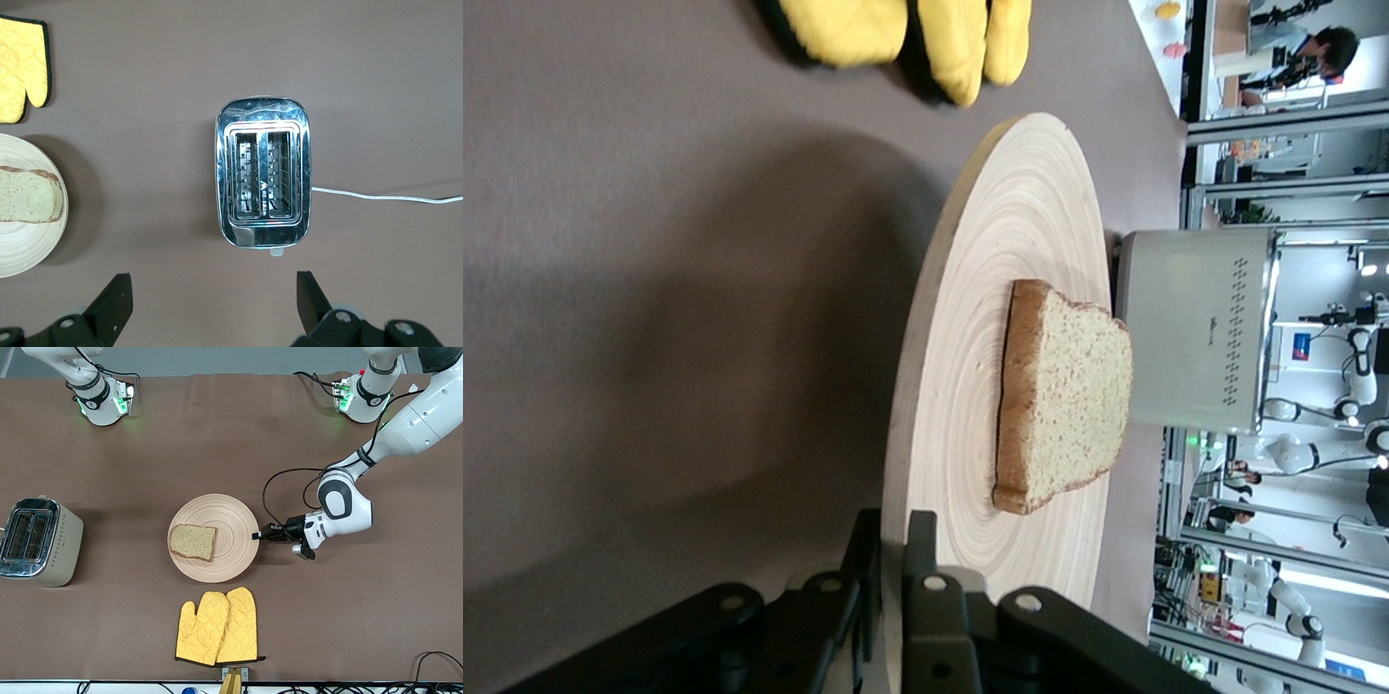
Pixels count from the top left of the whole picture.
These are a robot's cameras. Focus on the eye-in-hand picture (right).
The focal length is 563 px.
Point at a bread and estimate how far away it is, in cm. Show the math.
Pixel: (1064, 398)
Edges: (1056, 495), (1073, 302)
Span in pixels = √((1073 − 1056)² + (495 − 302)²) = 194 px
Physical span ≈ 9.7 cm
Distance from the camera = focal length × physical span ÷ span in pixels = 563 × 9.7 ÷ 194 = 28.1 cm
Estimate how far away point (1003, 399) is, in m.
0.258
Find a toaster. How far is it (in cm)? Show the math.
Pixel: (1201, 333)
Edges: (1181, 426), (1202, 231)
Span in pixels = √((1202 − 1181)² + (426 − 231)²) = 196 px
Physical span ≈ 23.5 cm
Distance from the camera = focal length × physical span ÷ span in pixels = 563 × 23.5 ÷ 196 = 67.5 cm
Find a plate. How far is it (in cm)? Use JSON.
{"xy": [1013, 261], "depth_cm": 25.6}
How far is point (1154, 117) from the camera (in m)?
0.914
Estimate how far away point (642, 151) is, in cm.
16.0
